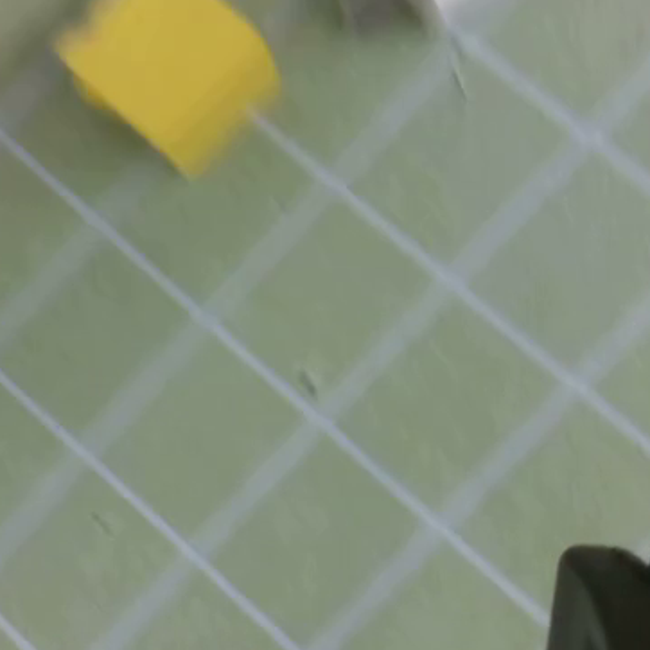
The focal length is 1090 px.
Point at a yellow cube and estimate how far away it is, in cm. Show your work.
Location: (164, 52)
Opposite edges: (121, 118), (225, 4)
Apparent span = sqrt((225 - 121)**2 + (118 - 4)**2) = 154 px
Actual span ~ 3.8 cm
Distance = focal length * actual span / apparent span = 1090 * 3.8 / 154 = 26.9 cm
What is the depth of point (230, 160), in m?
0.302
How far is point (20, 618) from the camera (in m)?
0.299
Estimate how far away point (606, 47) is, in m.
0.286
